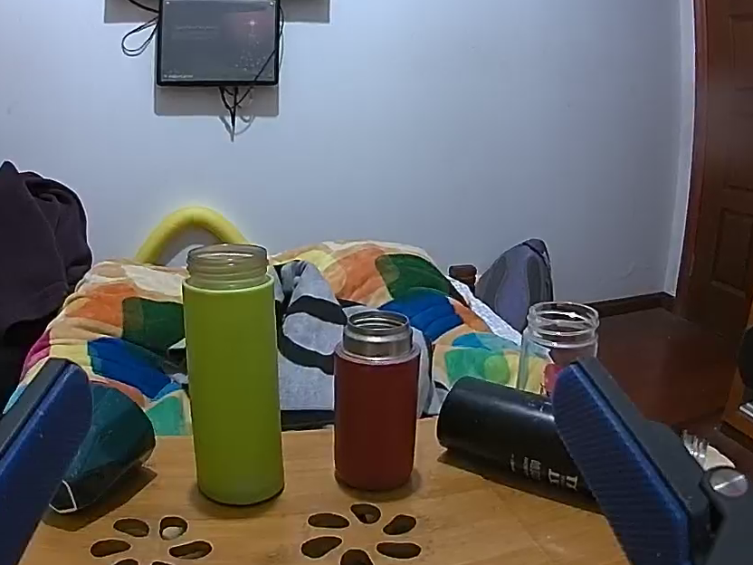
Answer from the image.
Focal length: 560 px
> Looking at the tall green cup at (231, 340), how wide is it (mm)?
It's about 60 mm across.
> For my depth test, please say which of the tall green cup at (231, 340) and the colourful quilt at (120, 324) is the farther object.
The colourful quilt is farther.
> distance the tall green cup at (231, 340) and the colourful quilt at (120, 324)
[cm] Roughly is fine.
I get 61 cm.
